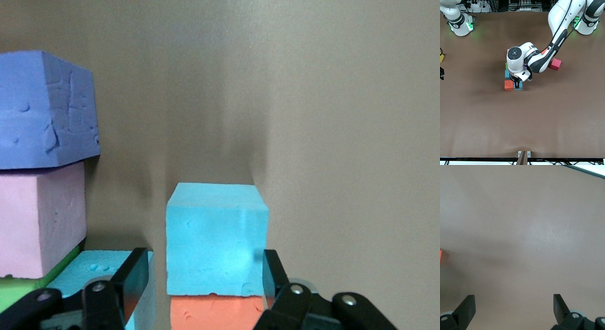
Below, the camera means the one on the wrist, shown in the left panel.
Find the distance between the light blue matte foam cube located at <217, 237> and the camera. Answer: 6.0 inches.
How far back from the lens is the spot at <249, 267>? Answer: 6.2 inches.
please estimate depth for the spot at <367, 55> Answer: 7.9 inches.
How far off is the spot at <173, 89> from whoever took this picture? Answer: 7.8 inches.
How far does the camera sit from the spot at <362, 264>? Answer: 9.1 inches.
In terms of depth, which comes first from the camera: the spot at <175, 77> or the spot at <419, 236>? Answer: The spot at <175, 77>.
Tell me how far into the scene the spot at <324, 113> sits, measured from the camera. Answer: 8.2 inches.
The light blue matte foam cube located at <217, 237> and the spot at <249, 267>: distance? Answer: 1.1 inches.
